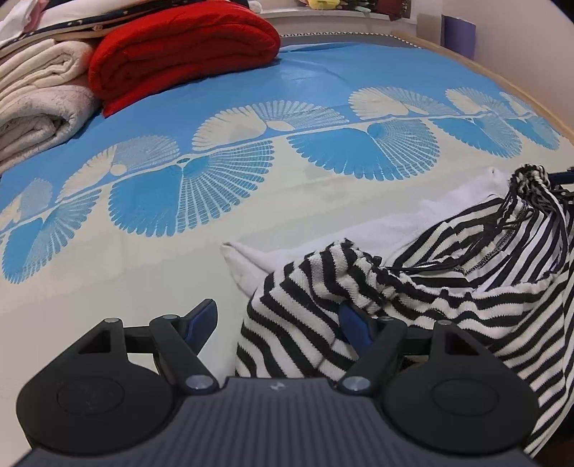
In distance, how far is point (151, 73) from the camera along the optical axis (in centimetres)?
58.3

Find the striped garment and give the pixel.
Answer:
(423,287)

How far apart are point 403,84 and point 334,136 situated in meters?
0.361

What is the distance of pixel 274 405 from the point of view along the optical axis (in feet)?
0.172

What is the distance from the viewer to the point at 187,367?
65 mm

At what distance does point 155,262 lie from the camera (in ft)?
0.867

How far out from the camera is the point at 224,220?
11.63 inches

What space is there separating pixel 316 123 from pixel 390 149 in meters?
0.136

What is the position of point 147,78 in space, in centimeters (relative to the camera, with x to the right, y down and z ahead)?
(-38.5, -46.4, 58.9)

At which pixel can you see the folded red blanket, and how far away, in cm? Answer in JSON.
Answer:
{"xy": [179, 47], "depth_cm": 54.2}

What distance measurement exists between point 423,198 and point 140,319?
0.348 m

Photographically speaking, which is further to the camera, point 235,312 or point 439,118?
point 439,118

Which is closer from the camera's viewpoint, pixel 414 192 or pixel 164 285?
pixel 164 285

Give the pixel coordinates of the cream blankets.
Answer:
[40,93]

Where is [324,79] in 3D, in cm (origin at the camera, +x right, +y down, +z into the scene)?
(10.6, -40.3, 57.3)

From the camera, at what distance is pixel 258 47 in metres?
0.630

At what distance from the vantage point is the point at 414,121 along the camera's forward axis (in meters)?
0.423

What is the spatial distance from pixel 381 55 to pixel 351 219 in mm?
843

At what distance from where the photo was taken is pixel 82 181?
39.2 centimetres

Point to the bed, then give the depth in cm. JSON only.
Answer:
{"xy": [287, 90], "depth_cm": 53.6}
